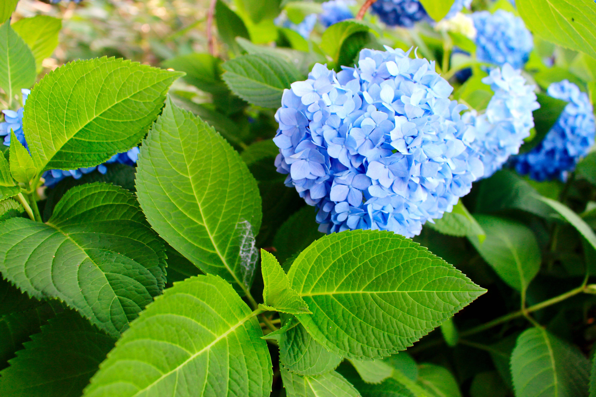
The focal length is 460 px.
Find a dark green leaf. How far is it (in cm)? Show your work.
Position in the image: (259, 78)
Edges: (223, 74), (298, 79)
Span in the image = √((298 − 223)² + (79 − 74)²) = 75 px
Actual span ≈ 6.4 cm
Depth = focal length × actual span ÷ span in the image = 460 × 6.4 ÷ 75 = 39.3 cm
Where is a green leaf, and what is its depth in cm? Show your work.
Position in the image: (375, 287)
Edges: (291, 285), (483, 293)
Span in the image = √((483 − 291)² + (293 − 285)²) = 192 px
Actual span ≈ 12.1 cm
Depth = focal length × actual span ÷ span in the image = 460 × 12.1 ÷ 192 = 29.0 cm
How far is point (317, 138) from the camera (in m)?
0.31
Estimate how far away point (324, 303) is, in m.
0.30
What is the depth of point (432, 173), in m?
0.31
